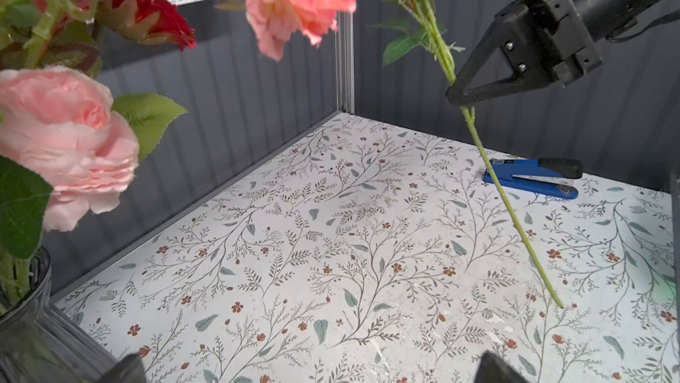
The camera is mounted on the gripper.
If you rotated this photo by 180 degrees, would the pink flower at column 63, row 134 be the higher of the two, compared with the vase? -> no
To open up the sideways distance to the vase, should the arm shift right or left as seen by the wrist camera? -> right
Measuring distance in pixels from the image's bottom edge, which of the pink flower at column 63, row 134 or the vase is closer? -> the vase
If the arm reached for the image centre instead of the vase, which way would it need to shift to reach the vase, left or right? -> left
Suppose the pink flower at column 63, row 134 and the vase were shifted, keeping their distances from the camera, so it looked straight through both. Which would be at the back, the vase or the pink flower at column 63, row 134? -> the vase
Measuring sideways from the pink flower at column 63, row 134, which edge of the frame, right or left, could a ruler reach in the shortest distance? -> left
